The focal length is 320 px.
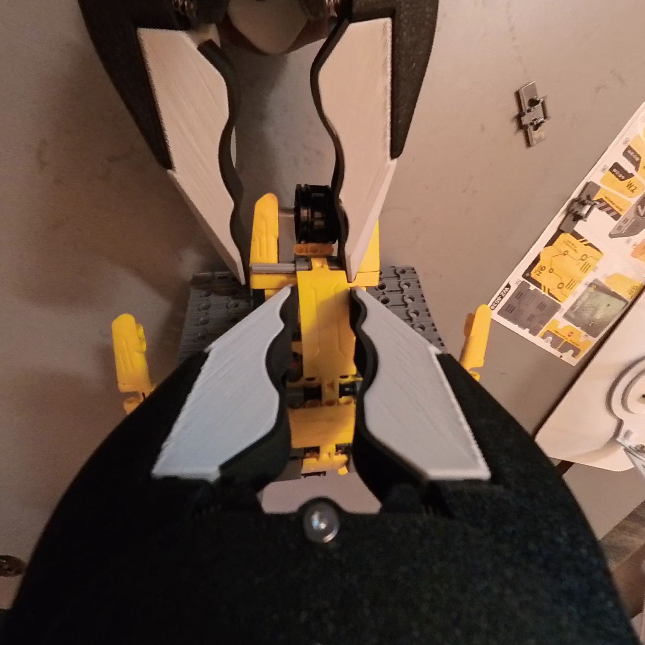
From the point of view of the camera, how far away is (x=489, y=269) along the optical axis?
0.854 ft

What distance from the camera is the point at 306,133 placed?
8.16 inches

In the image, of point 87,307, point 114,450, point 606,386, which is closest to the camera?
point 114,450

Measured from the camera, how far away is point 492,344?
291 mm

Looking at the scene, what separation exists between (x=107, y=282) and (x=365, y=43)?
223 millimetres

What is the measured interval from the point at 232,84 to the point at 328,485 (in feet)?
1.140

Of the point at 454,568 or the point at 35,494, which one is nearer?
the point at 454,568

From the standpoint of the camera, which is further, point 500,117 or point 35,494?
point 35,494

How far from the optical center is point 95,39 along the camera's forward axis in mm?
94

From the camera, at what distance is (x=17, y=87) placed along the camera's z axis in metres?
0.182

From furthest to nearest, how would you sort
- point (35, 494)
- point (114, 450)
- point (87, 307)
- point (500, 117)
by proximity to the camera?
point (35, 494)
point (87, 307)
point (500, 117)
point (114, 450)

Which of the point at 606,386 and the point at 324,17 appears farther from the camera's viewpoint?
the point at 606,386

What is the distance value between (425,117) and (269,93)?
10.3cm

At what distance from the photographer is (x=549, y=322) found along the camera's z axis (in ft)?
0.944

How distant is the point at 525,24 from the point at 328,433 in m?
0.274

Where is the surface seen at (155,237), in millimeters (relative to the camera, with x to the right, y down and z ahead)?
(-116, -59, 223)

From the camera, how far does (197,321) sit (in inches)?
6.94

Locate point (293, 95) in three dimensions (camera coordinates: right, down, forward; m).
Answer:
(-0.017, -0.142, 0.198)

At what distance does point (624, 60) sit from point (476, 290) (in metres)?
0.176

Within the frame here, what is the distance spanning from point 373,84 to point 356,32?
1.5cm

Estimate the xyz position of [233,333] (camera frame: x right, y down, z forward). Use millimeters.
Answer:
(-28, 4, 103)

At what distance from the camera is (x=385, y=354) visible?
94 mm

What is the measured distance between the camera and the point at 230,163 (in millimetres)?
135
